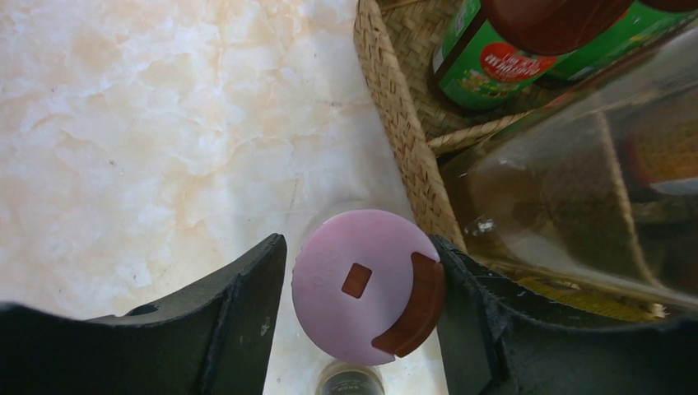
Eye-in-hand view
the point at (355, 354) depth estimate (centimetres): 10.4
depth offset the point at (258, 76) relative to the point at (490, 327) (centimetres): 13.8
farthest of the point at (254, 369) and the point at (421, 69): point at (421, 69)
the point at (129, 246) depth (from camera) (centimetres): 20.7
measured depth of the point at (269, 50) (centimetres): 21.9
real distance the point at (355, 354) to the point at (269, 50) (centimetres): 18.7
